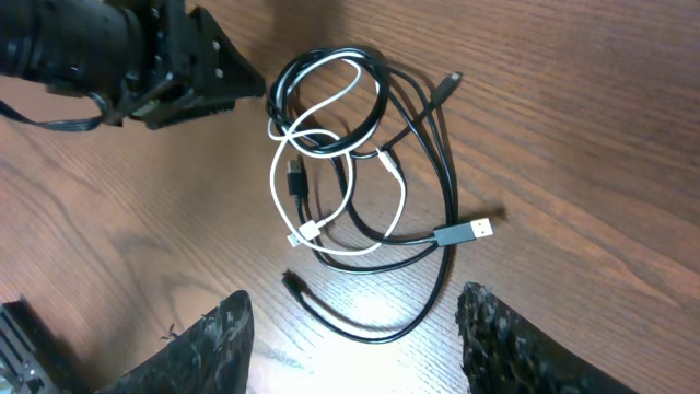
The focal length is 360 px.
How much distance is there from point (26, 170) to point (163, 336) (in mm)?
369

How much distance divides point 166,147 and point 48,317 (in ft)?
0.973

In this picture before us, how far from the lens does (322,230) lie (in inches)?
12.53

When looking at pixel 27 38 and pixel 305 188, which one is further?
pixel 305 188

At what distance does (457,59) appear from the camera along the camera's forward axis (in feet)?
0.932

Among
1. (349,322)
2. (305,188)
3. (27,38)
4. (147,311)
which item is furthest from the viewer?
(147,311)

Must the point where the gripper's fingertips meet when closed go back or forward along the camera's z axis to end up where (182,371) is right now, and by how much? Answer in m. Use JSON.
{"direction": "back", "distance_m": 0.034}

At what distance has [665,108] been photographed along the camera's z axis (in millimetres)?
227

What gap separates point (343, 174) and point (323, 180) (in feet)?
0.069

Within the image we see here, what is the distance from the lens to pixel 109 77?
213 millimetres

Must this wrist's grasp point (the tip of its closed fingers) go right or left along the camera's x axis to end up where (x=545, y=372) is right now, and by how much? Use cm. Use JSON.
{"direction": "right", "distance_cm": 3.4}

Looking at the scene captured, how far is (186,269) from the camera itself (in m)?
0.379

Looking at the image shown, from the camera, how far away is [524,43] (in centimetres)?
26.5

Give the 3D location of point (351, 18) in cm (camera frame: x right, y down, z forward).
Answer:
(0.5, -16.4, 32.8)

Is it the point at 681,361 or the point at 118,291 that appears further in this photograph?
the point at 118,291

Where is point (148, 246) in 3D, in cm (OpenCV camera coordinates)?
(-22.9, 5.9, 40.6)

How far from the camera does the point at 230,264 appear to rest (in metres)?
0.355

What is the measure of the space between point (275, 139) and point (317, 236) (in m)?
0.106

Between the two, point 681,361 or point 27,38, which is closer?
point 27,38

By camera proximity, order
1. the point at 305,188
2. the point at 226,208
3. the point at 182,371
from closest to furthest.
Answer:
the point at 182,371, the point at 305,188, the point at 226,208

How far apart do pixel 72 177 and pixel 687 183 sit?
641 mm

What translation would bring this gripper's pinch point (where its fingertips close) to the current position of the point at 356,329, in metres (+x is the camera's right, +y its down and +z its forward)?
(0.008, 0.077, 0.201)

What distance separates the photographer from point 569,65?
0.826ft

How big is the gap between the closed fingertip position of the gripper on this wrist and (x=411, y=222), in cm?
19.8

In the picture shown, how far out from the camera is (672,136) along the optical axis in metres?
0.224

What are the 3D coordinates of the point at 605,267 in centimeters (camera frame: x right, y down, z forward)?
(17.0, 4.8, 23.1)

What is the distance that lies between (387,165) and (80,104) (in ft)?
1.504
